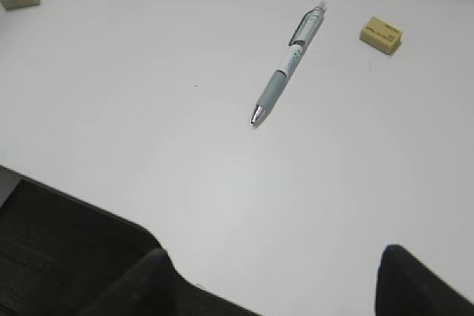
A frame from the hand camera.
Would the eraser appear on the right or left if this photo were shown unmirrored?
right
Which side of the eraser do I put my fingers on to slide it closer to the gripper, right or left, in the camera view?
right
